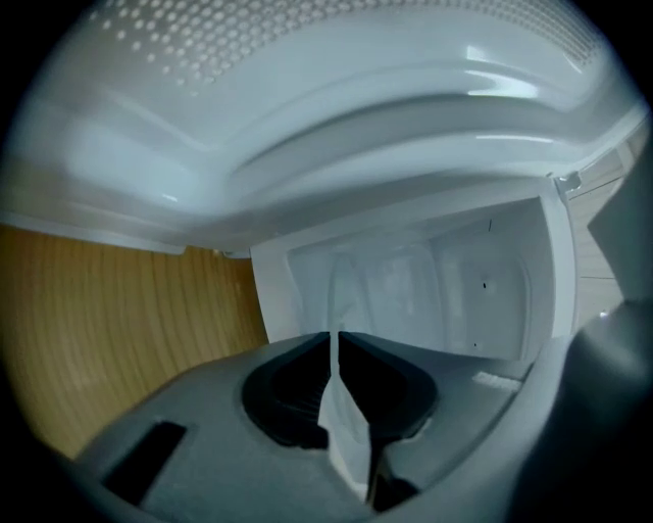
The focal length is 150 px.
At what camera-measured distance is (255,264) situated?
0.093 m

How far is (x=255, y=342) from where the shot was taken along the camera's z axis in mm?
102

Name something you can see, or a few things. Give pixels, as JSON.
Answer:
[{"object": "glass plate", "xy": [345, 434]}]

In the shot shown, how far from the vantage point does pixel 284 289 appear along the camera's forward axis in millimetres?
94

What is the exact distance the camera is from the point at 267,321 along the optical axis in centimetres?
9.5
